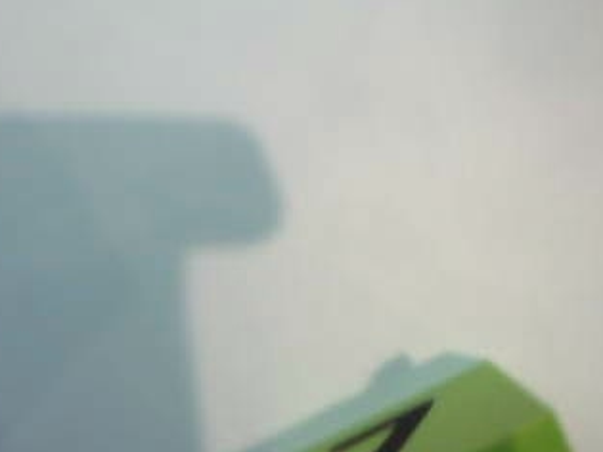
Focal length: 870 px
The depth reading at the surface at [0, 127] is 178 mm.
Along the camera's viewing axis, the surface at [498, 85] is 175 mm out.
